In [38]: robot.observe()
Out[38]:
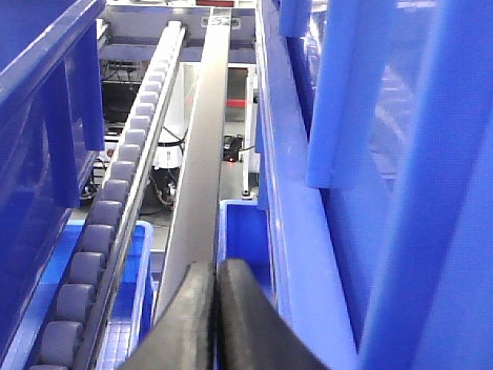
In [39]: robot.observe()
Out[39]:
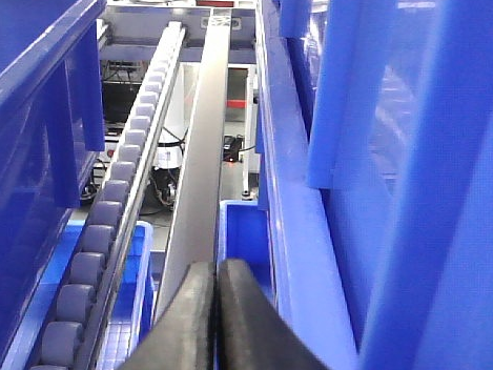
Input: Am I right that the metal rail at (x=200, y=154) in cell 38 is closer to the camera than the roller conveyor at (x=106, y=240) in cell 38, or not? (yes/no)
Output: no
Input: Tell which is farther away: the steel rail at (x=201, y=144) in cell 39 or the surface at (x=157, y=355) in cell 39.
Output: steel rail at (x=201, y=144) in cell 39
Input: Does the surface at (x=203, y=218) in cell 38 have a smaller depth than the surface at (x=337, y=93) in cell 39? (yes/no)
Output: no
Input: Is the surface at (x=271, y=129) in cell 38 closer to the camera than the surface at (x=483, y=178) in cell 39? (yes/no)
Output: no
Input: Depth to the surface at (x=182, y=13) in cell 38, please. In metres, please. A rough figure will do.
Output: 0.98
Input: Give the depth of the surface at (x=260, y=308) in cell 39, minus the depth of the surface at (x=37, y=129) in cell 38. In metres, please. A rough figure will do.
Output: -0.28
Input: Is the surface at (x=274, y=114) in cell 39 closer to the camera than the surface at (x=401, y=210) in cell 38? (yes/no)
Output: no
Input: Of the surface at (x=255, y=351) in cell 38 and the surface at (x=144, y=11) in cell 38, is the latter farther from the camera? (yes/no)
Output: yes
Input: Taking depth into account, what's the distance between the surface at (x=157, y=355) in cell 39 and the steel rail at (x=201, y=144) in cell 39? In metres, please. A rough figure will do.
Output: 0.52
